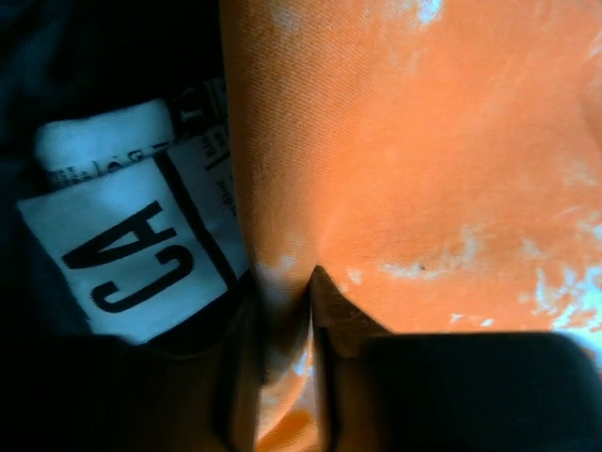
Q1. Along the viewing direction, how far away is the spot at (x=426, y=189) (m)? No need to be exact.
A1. 0.17 m from the camera.

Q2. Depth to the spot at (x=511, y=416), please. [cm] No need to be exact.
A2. Its depth is about 3 cm.

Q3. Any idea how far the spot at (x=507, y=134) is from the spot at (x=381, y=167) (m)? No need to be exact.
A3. approx 0.07 m

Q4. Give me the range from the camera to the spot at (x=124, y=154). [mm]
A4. That's 126 mm.

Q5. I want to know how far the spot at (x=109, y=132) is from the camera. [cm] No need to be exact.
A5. 12 cm.

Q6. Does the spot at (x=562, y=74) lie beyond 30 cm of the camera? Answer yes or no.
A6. no

